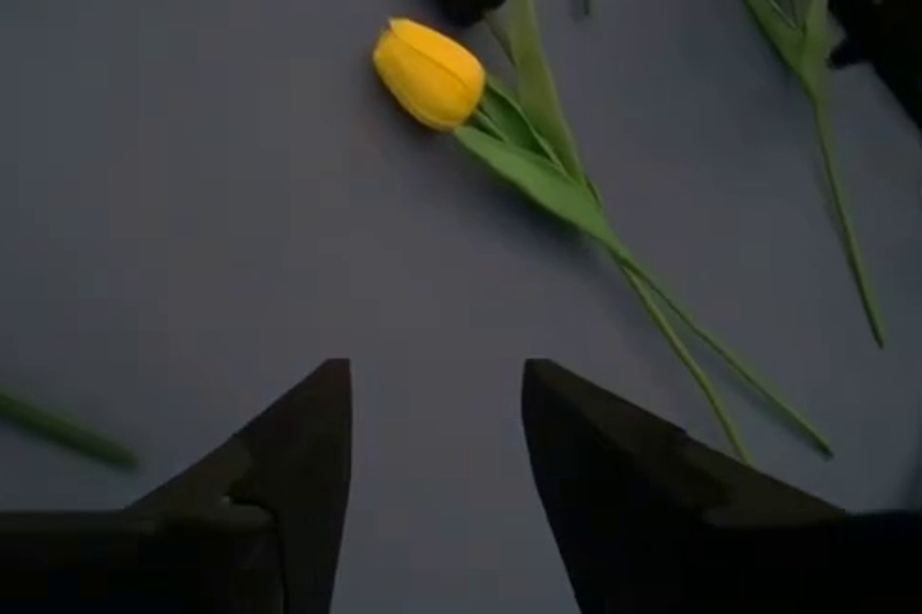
gripper aperture needed for the central yellow tulip at pixel <432, 76>?
=> Around 4.7 cm, I'd say.
Quick one: depth of the central yellow tulip at pixel <432, 76>?
=> It's 23.7 cm away.
